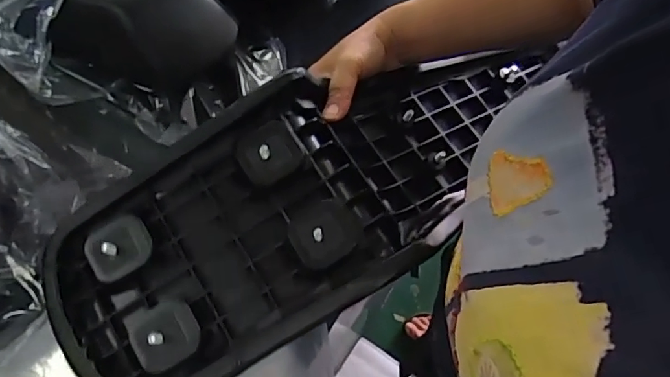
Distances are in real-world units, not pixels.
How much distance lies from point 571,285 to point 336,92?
0.276 m

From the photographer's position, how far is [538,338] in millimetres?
234

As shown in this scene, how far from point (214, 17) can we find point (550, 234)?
395mm

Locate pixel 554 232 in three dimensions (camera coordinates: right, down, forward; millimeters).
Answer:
(108, 22, 254)

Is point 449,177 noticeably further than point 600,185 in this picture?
Yes

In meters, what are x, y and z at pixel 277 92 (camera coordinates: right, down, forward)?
(-0.048, -0.079, 0.416)

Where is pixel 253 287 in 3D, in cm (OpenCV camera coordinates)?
(-6.3, 7.6, 38.7)

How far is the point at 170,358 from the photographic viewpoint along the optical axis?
0.359 m

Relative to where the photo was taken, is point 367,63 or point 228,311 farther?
point 367,63

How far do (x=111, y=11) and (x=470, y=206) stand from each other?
1.241 feet

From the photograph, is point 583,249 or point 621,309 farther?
point 583,249

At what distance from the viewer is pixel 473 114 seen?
21.52 inches

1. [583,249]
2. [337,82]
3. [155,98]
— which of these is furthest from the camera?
[155,98]

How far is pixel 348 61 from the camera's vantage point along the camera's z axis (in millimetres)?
461

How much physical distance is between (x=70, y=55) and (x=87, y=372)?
1.106 ft

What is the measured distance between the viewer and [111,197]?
1.317ft

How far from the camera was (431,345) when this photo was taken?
1.197 metres

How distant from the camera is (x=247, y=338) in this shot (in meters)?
0.373

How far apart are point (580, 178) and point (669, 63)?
6.1 centimetres

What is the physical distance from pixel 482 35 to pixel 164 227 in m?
0.330

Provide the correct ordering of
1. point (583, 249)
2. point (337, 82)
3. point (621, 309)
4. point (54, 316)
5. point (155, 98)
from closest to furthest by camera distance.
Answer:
point (621, 309) → point (583, 249) → point (54, 316) → point (337, 82) → point (155, 98)

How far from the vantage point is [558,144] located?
0.260 m

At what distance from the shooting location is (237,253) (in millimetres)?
395
